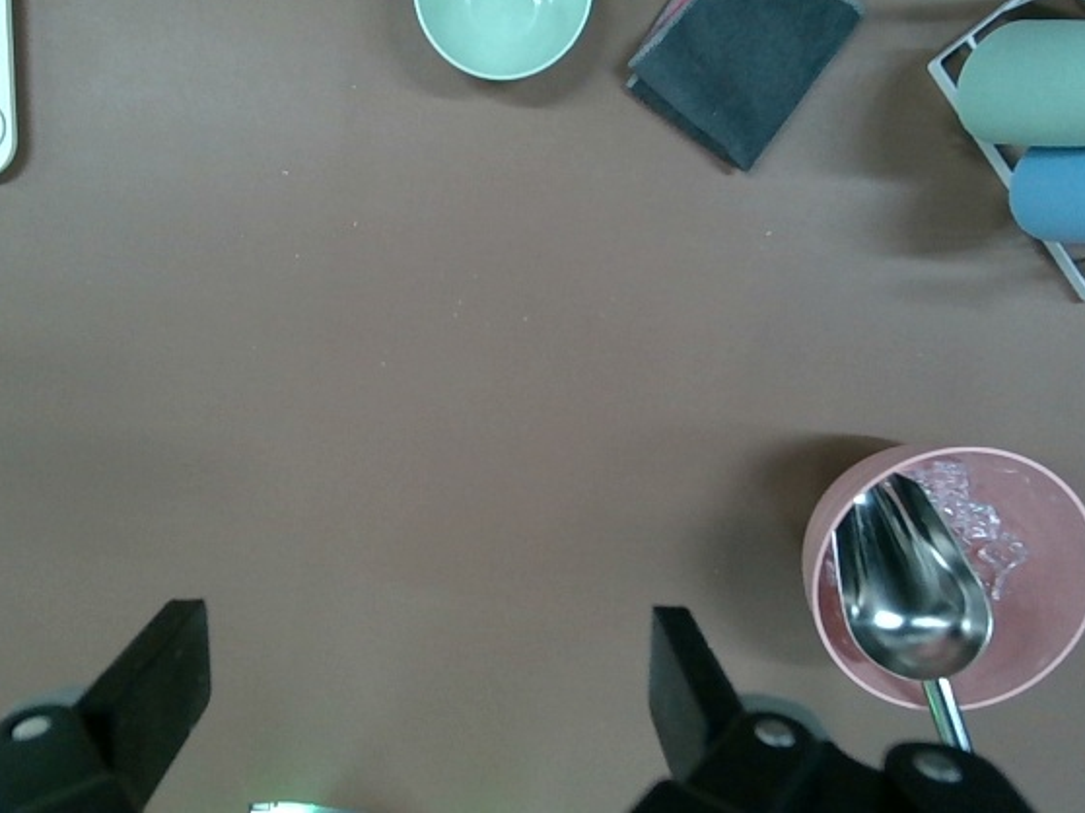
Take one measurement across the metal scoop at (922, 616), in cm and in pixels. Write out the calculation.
Real span ≈ 9.9 cm
Endpoints: (865, 650), (980, 584)
Apparent span = √((980 − 865)² + (650 − 584)²) = 133 px
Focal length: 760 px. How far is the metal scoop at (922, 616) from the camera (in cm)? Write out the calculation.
Distance = focal length × real span / apparent span = 760 × 9.9 / 133 = 56.6 cm
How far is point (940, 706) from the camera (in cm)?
53.0
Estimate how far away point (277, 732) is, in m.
0.656
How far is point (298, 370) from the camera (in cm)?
60.3
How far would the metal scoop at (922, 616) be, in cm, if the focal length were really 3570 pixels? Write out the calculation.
Distance = focal length × real span / apparent span = 3570 × 9.9 / 133 = 265.7 cm
